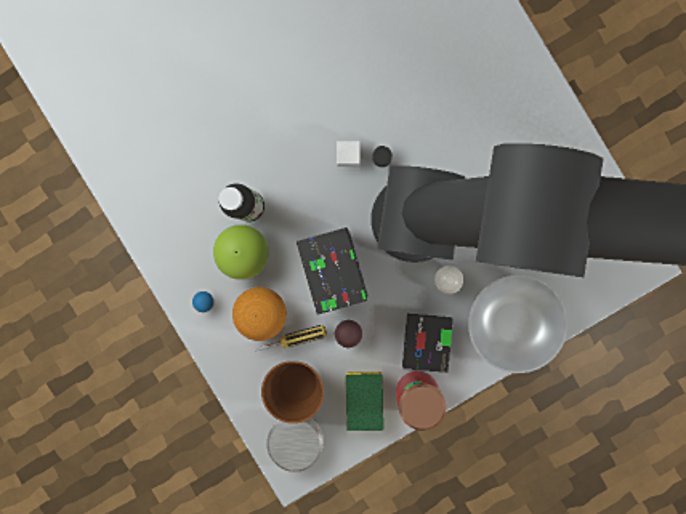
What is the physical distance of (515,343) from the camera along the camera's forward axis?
1.15 metres

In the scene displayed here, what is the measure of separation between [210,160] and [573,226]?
2.188 ft

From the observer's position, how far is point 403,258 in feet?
3.70

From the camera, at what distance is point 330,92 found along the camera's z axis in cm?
116.5

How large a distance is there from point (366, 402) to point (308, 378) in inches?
3.90

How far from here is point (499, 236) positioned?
668mm

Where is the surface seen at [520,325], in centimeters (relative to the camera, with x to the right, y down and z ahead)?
(27.1, 10.5, 115.2)

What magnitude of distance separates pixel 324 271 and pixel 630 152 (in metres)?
1.21

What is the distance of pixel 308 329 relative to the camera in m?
1.15

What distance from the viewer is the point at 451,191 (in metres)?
0.82

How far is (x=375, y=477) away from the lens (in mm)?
1939

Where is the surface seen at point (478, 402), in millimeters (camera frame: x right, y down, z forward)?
(348, 374, 1929)

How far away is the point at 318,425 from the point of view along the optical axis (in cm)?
115.7

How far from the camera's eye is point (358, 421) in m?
1.13

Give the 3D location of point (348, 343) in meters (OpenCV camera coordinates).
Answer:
(0.009, 0.130, 1.127)
